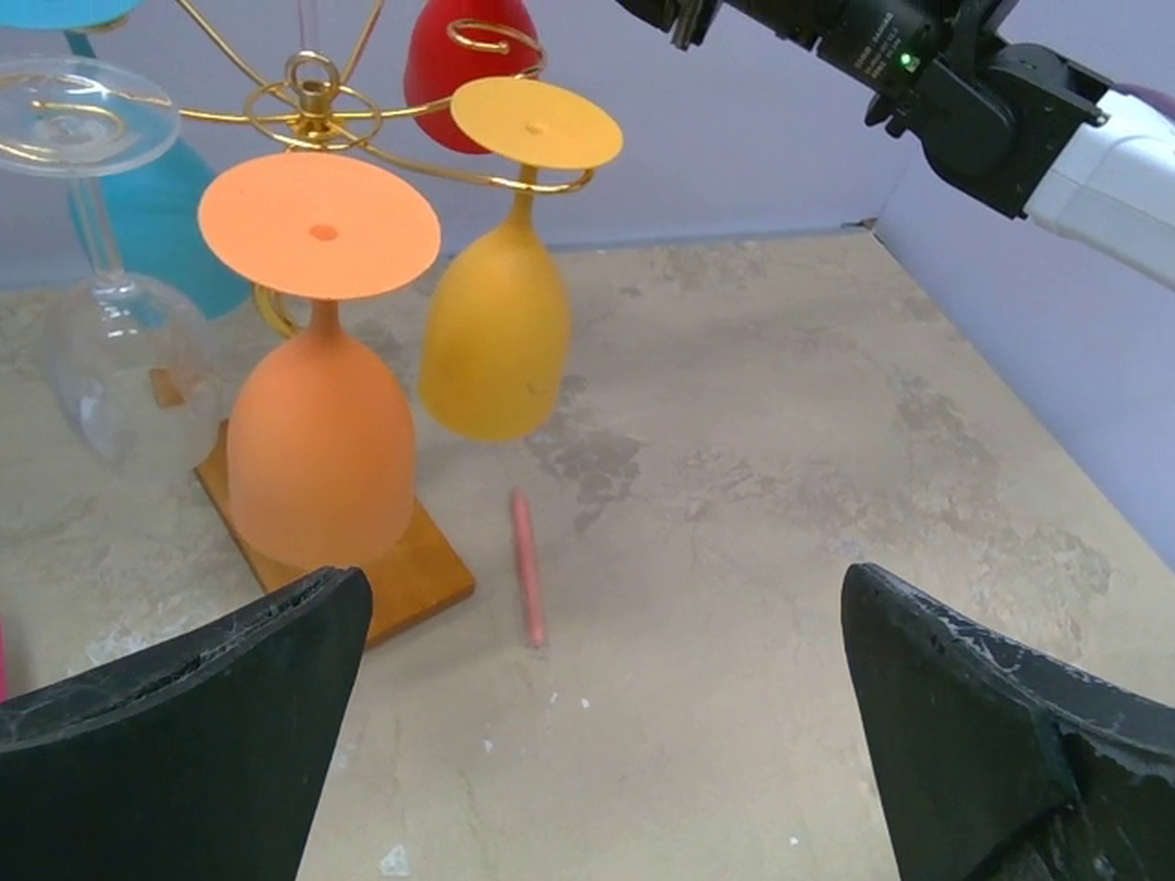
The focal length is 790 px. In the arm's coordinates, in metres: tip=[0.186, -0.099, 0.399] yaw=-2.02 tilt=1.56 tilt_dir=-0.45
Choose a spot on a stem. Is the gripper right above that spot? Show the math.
Stem: at (89, 202)
Where the gripper would land: below the image
Offset right in the image ≈ -0.185 m
Offset up in the image ≈ 0.181 m
Image right, in the arm's axes = (cos(yaw), sin(yaw)) = (cos(-2.02), sin(-2.02)) = (-0.434, -0.901)
Image up, in the arm's axes = (-sin(yaw), cos(yaw)) = (0.901, -0.434)
Move = offset right × image right + offset up × image up = -0.185 × (-0.434, -0.901) + 0.181 × (0.901, -0.434) = (0.243, 0.088) m
Target = tip + move = (0.186, -0.099) + (0.243, 0.088) = (0.429, -0.011) m
Length of the move = √(0.243² + 0.088²) = 0.258 m
Lined up (within 0.02 m)? 0.258 ≥ 0.02, so no
